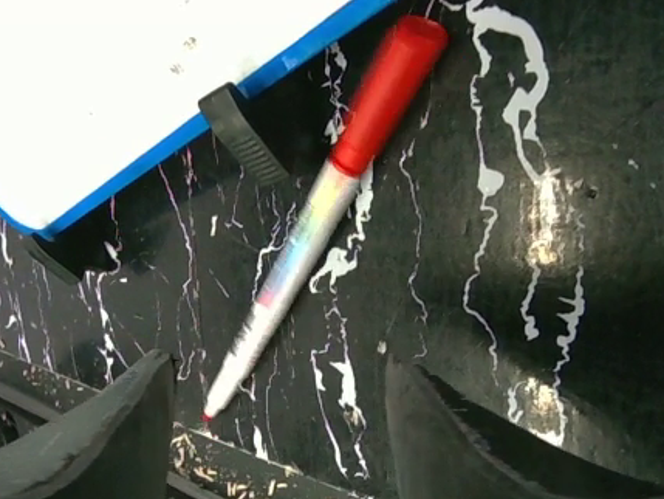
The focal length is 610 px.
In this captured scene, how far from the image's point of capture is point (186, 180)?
24.2 cm

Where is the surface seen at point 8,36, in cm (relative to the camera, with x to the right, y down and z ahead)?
(-10.7, -7.1, 19.8)

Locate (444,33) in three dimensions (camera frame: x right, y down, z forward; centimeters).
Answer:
(2.7, -5.2, 15.2)

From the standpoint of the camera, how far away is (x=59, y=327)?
13.43 inches

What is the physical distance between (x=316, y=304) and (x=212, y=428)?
8.8 cm

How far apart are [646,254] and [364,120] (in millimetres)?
74

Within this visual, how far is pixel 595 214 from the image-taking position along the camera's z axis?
141 millimetres

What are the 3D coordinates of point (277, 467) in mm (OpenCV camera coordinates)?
(-22, 88, 239)

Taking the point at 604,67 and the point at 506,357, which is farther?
the point at 506,357

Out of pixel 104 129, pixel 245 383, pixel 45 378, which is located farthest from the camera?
pixel 45 378

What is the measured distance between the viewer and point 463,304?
0.17 m

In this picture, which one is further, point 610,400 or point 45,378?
point 45,378

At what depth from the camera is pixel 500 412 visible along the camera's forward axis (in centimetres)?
16.2

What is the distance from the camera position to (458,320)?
168 mm

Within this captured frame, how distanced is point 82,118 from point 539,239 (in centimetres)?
15.8

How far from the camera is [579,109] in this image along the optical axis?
0.14 m

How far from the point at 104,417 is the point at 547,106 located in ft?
0.38

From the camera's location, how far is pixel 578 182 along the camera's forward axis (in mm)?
143

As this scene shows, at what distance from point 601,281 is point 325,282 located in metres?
0.09

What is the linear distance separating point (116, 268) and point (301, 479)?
0.442ft

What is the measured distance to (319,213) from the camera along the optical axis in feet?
0.60

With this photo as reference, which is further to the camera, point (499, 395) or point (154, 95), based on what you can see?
point (154, 95)

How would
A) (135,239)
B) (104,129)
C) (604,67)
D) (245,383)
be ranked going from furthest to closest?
1. (135,239)
2. (245,383)
3. (104,129)
4. (604,67)
